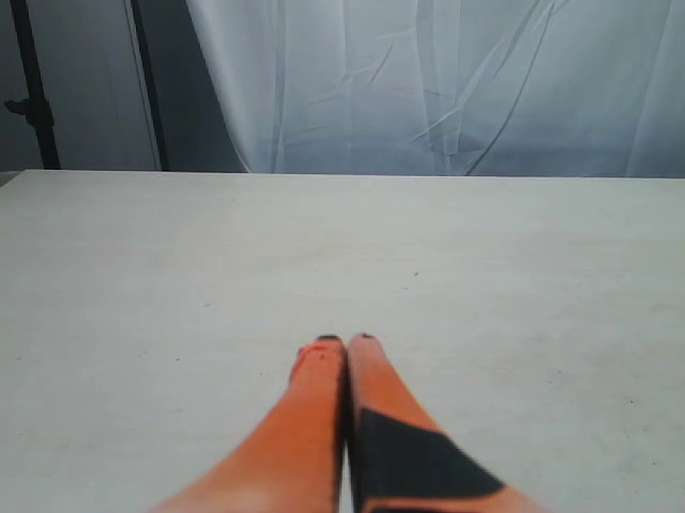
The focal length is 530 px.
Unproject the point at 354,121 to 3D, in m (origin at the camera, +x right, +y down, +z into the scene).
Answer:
(0.021, -0.159, 0.750)

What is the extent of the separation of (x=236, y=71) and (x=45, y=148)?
29.0 cm

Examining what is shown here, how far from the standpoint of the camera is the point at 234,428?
334 mm

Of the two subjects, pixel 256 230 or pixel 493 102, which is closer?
pixel 256 230

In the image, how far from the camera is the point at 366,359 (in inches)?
4.04

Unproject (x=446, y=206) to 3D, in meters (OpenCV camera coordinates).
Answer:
(0.123, -0.030, 0.610)

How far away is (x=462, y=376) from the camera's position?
374 mm

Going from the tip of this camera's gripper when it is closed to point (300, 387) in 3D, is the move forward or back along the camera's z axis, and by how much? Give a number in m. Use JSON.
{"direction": "back", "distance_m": 0.028}

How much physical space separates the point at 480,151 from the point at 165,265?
0.481 metres

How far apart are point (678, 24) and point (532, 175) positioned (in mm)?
254

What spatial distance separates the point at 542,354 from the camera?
1.297 ft

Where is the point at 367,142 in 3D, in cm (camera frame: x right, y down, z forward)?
(4.0, -13.1, 76.6)

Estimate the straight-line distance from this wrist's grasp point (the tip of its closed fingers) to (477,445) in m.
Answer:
0.242

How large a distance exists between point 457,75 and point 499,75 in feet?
0.181

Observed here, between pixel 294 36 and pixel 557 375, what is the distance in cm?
52.3

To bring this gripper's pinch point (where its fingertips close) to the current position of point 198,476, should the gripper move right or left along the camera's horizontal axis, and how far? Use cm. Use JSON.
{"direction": "left", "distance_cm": 8.3}

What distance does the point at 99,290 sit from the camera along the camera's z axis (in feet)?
1.518

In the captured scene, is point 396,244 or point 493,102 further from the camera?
point 493,102

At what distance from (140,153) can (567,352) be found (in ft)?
3.149

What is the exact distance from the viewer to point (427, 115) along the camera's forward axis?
746 millimetres

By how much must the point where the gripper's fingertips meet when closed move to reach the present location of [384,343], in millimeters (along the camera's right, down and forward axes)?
(32, 53, 284)

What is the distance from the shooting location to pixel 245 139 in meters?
0.743

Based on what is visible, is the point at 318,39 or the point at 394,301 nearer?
the point at 394,301

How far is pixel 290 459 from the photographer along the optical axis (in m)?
0.070

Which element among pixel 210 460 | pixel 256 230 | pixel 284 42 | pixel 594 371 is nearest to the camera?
pixel 210 460

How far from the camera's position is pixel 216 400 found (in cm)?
35.4

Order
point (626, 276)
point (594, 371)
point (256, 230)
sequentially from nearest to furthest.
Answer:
1. point (594, 371)
2. point (626, 276)
3. point (256, 230)
